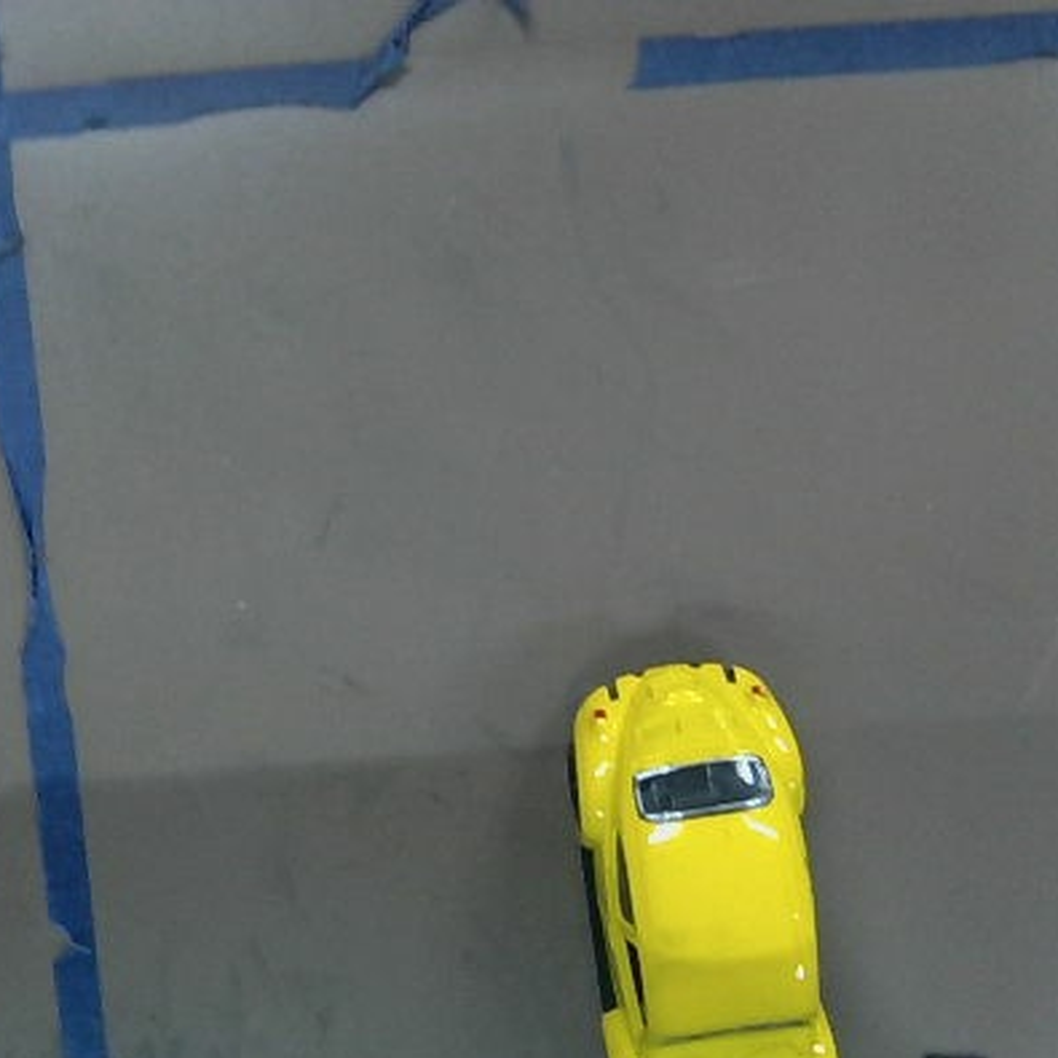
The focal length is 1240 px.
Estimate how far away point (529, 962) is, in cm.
28.1
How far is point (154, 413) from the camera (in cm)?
26.5
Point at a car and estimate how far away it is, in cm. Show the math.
Pixel: (687, 762)
Endpoints: (590, 921), (814, 893)
Apparent size = sqrt((814 - 590)^2 + (921 - 893)^2) = 226 px
Real size: about 4.7 cm
Distance from the camera = focal length * real size / apparent size = 1240 * 4.7 / 226 = 25.8 cm
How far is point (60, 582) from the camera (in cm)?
26.9
